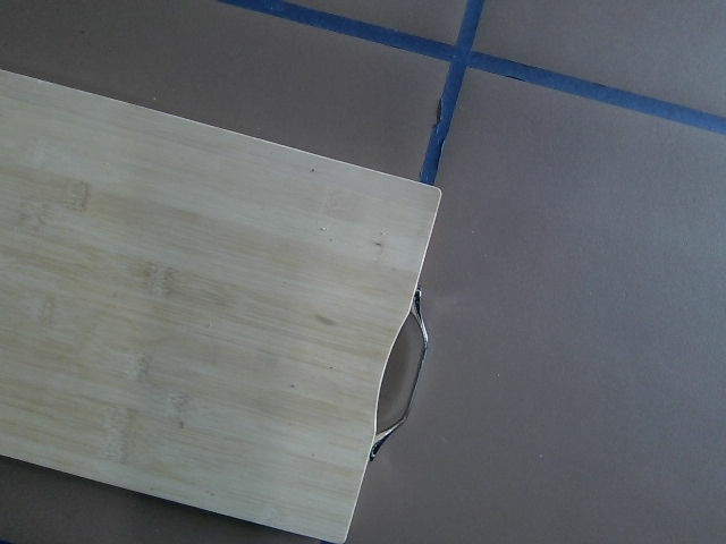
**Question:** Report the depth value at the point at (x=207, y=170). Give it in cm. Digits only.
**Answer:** 33.0

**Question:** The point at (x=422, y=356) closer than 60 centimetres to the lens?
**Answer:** Yes

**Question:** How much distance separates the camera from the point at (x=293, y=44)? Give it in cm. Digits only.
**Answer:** 33.6

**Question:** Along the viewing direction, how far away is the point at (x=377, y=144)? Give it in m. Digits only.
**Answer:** 0.339

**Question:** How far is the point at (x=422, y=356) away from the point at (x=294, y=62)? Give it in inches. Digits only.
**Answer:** 8.2

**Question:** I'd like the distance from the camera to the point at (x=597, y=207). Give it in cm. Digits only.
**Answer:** 34.1

